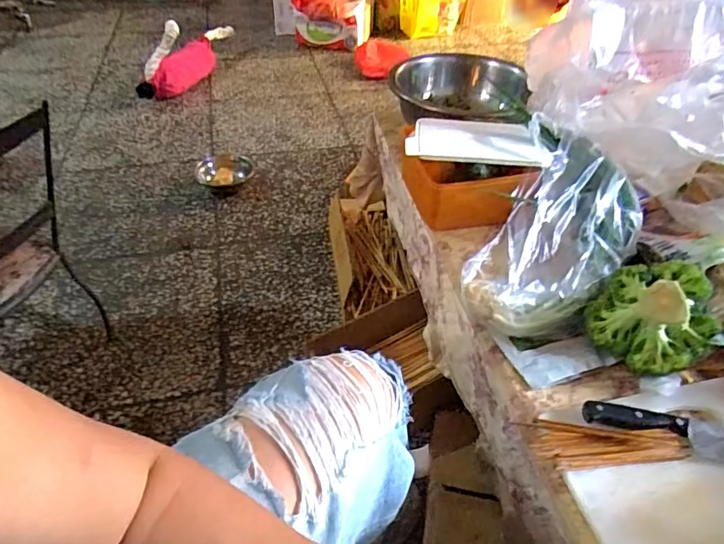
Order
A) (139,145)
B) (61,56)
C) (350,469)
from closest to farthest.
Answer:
(350,469), (139,145), (61,56)

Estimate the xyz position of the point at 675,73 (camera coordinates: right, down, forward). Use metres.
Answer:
(0.461, -0.292, 0.727)

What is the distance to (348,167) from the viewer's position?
66.36 inches

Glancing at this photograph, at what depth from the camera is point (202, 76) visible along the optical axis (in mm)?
2104

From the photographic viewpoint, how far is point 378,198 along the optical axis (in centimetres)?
124.4

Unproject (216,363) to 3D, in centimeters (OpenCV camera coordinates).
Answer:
(-31.9, 20.0, 108.3)

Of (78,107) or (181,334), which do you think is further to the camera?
(78,107)

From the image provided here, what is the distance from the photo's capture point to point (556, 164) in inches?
26.80

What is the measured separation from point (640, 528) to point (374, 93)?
2.158 m

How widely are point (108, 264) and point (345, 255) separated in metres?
0.629

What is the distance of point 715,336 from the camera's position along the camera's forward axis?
0.539 m

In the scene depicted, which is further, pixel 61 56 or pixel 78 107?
pixel 61 56

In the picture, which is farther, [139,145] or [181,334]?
[139,145]

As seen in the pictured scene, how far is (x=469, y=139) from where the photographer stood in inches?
29.43

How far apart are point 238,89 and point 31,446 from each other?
6.979 feet

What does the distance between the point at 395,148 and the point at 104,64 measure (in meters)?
1.921

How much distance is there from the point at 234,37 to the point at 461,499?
8.118 ft

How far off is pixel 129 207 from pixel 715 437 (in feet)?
4.881

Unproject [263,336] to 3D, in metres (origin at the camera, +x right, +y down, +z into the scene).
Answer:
(-0.226, 0.149, 1.138)

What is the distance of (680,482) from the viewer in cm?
48.0

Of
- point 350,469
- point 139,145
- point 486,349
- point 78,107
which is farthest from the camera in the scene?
point 78,107

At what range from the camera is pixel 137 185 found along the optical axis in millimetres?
1559

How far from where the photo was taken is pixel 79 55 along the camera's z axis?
234.4 centimetres
